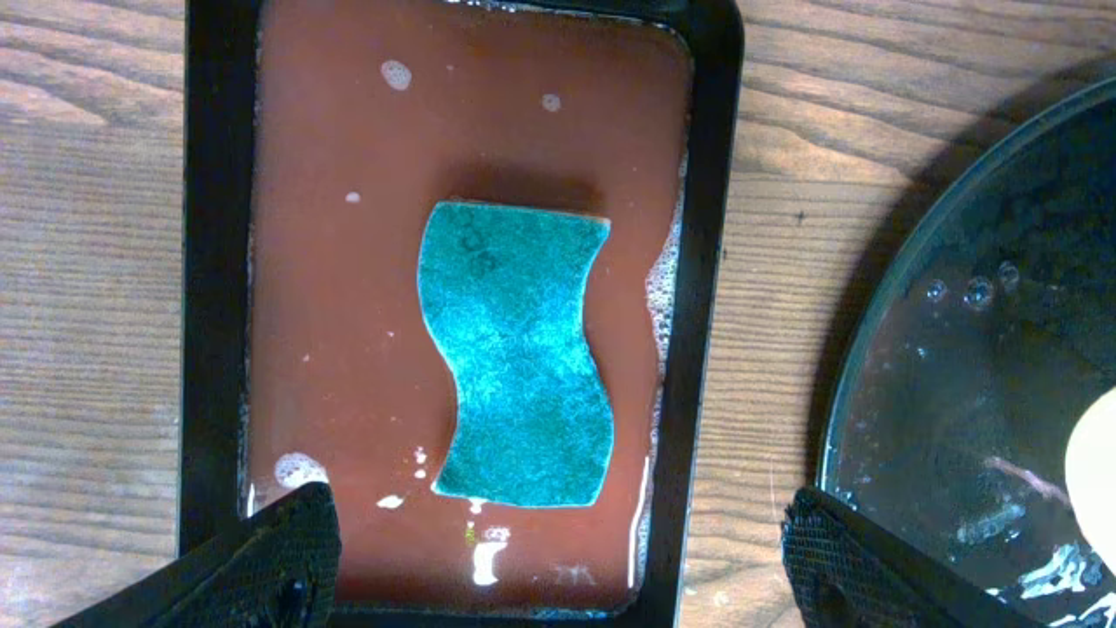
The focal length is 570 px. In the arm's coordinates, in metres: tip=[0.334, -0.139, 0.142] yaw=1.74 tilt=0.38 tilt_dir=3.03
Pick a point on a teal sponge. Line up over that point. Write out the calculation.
Teal sponge: at (520, 356)
Going straight down, the gripper lands at: (522, 376)
Gap right in the picture ≈ -0.001 m
Gap up in the picture ≈ 0.007 m
Picture right, in the arm's axes = (cos(yaw), sin(yaw)) = (cos(1.74), sin(1.74)) = (-0.168, 0.986)
Picture up, in the arm's axes = (-sin(yaw), cos(yaw)) = (-0.986, -0.168)
Move = gap right × picture right + gap up × picture up = -0.001 × (-0.168, 0.986) + 0.007 × (-0.986, -0.168) = (-0.007, -0.002) m
Target = tip + move = (0.334, -0.139) + (-0.007, -0.002) = (0.327, -0.141) m
Length of the move = √((-0.007)² + (-0.002)²) = 0.007 m
Lined up before the move (within 0.02 m)? 0.007 < 0.02, so yes
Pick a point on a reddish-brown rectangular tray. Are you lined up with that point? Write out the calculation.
Reddish-brown rectangular tray: at (332, 262)
Going straight down, the gripper lands at: (522, 376)
Gap right in the picture ≈ -0.076 m
Gap up in the picture ≈ 0.041 m
Picture right, in the arm's axes = (cos(yaw), sin(yaw)) = (cos(1.74), sin(1.74)) = (-0.168, 0.986)
Picture up, in the arm's axes = (-sin(yaw), cos(yaw)) = (-0.986, -0.168)
Move = gap right × picture right + gap up × picture up = -0.076 × (-0.168, 0.986) + 0.041 × (-0.986, -0.168) = (-0.028, -0.082) m
Target = tip + move = (0.334, -0.139) + (-0.028, -0.082) = (0.306, -0.221) m
Length of the move = √((-0.028)² + (-0.082)²) = 0.087 m
Lined up (within 0.02 m)? 0.087 ≥ 0.02, so no
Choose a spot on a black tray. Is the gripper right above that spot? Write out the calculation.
Black tray: at (346, 332)
Going straight down, the gripper lands at: (522, 376)
Gap right in the picture ≈ -0.071 m
Gap up in the picture ≈ 0.013 m
Picture right, in the arm's axes = (cos(yaw), sin(yaw)) = (cos(1.74), sin(1.74)) = (-0.168, 0.986)
Picture up, in the arm's axes = (-sin(yaw), cos(yaw)) = (-0.986, -0.168)
Move = gap right × picture right + gap up × picture up = -0.071 × (-0.168, 0.986) + 0.013 × (-0.986, -0.168) = (-0.001, -0.072) m
Target = tip + move = (0.334, -0.139) + (-0.001, -0.072) = (0.333, -0.211) m
Length of the move = √((-0.001)² + (-0.072)²) = 0.072 m
Lined up (within 0.02 m)? 0.072 ≥ 0.02, so no
